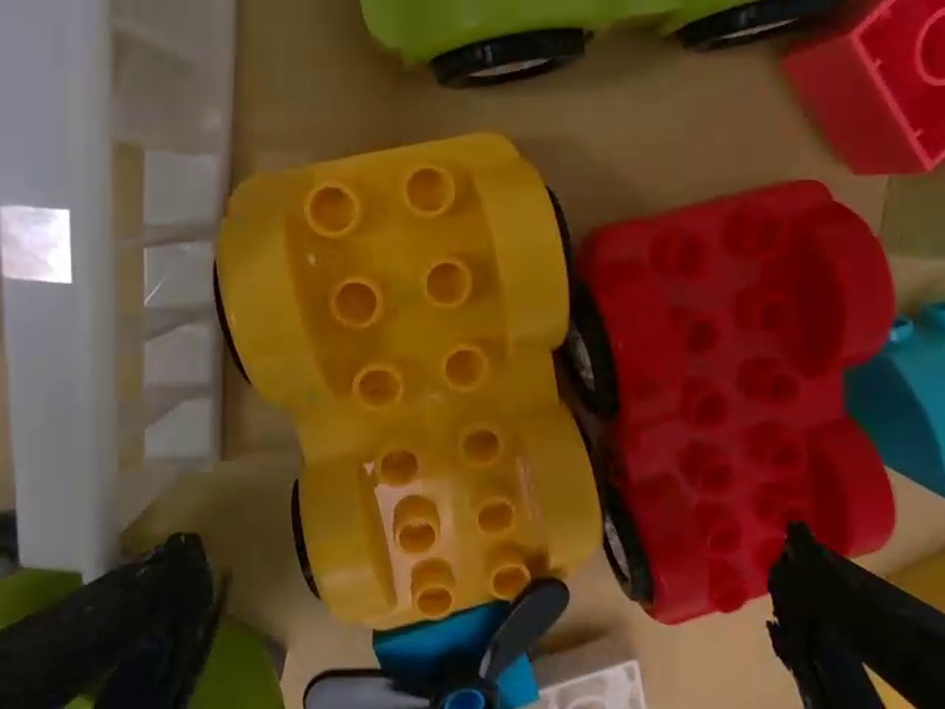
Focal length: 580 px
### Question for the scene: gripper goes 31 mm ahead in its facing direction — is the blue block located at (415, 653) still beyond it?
no

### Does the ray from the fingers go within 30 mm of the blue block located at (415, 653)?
no

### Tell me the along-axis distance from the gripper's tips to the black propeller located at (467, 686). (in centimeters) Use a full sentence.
For the fingertips to be even with the black propeller located at (467, 686), the arm must advance 0.9 cm.

